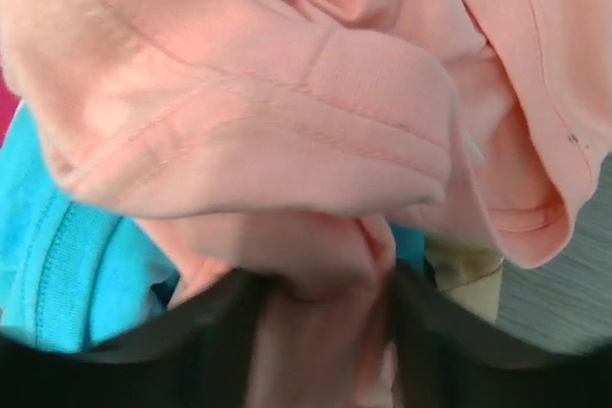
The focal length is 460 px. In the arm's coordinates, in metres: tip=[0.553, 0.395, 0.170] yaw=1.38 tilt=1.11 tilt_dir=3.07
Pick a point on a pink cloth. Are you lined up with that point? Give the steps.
Pink cloth: pixel (263, 95)
Spot straight below the gripper: (322, 267)
Offset right in the picture: about 0.003 m
Offset up in the picture: about 0.030 m
Picture right, in the arm's axes = (cos(yaw), sin(yaw)) = (cos(1.38), sin(1.38)) = (0.190, 0.982)
Picture up, in the arm's axes = (-sin(yaw), cos(yaw)) = (-0.982, 0.190)
Move = offset right * picture right + offset up * picture up = 0.003 * (0.190, 0.982) + 0.030 * (-0.982, 0.190) = (-0.029, 0.009) m
New position = tip + move = (0.553, 0.395) + (-0.029, 0.009) = (0.524, 0.404) m
Length of the move = sqrt((-0.029)^2 + 0.009^2) = 0.030 m
Lined up (within 0.02 m)? 0.030 >= 0.02, so no
